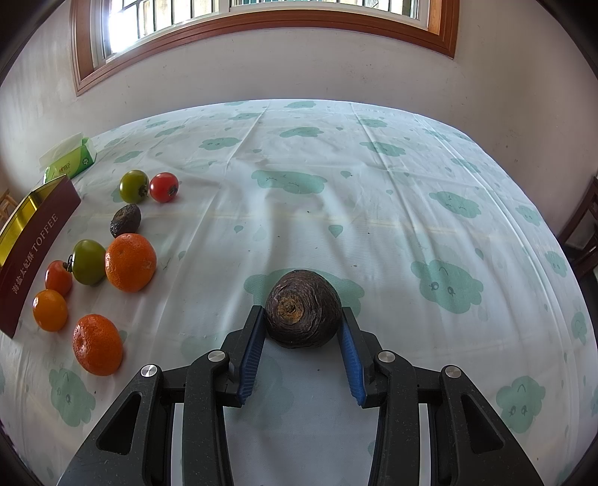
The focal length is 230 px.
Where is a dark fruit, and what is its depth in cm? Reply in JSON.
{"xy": [304, 313], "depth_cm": 10.5}
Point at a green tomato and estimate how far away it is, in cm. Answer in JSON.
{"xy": [133, 188], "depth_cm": 18.4}
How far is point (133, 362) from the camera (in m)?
0.10
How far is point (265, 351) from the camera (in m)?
0.12
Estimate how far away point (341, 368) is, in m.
0.11
